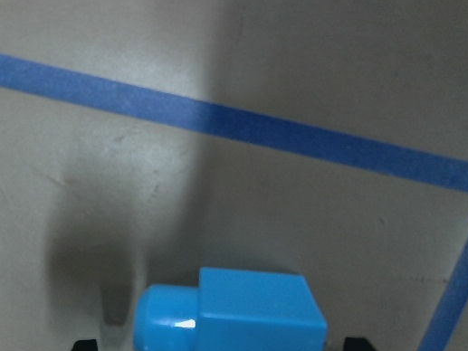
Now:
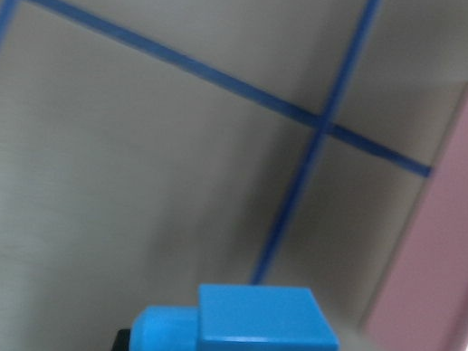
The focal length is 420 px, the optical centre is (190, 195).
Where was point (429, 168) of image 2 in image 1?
out of view
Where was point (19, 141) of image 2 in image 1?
out of view
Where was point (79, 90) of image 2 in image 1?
out of view
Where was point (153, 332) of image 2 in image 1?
moved
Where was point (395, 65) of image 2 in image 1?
out of view
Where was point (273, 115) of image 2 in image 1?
out of view
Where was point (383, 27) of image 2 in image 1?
out of view
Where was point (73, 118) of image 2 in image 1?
out of view
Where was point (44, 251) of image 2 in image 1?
out of view
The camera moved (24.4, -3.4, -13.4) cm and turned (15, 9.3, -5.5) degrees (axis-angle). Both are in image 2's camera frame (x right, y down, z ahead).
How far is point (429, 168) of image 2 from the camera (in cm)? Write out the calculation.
Match in image 1: out of view, so can't triangulate
Depth by eye ≈ 32.6 cm
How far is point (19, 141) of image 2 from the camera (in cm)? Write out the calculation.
Match in image 1: out of view, so can't triangulate
Depth by eye ≈ 28.7 cm
